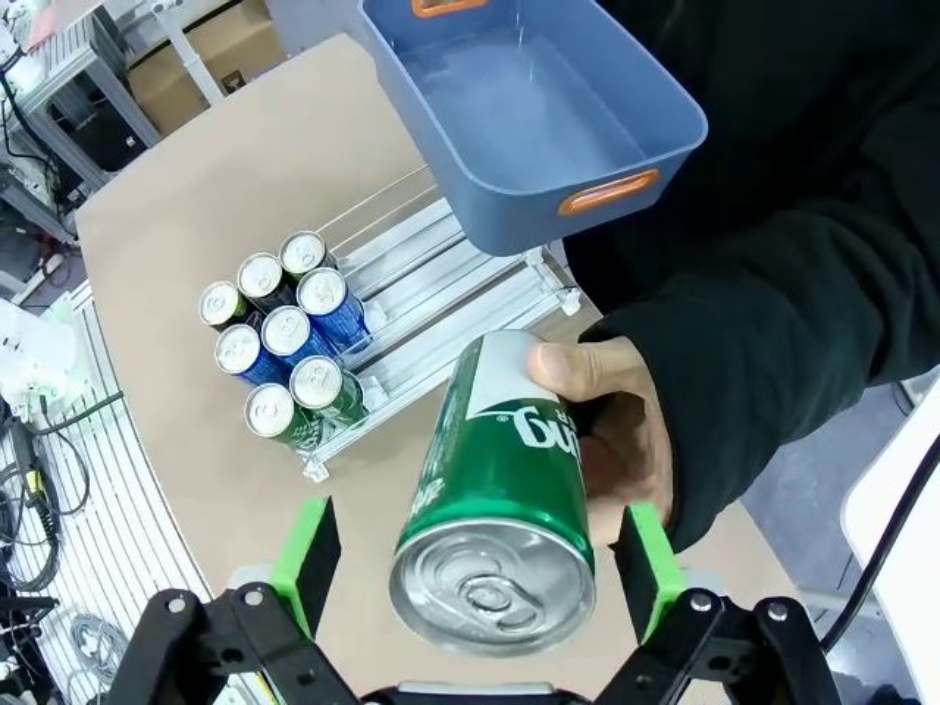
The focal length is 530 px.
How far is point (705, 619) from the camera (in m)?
0.087
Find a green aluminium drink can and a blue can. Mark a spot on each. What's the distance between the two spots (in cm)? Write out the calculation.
Green aluminium drink can: at (494, 557), depth ≈ 14.0 cm
Blue can: at (325, 294), depth ≈ 50.9 cm
Difference in the image plane ≈ 19.4 cm
Depth difference = 50.9 - 14.0 = 36.9 cm
Straight-line distance = √(difference in the image plane² + depth difference²) = √(19.4² + 36.9²) = 41.7 cm
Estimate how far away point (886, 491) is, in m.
0.550
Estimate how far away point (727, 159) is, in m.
0.426
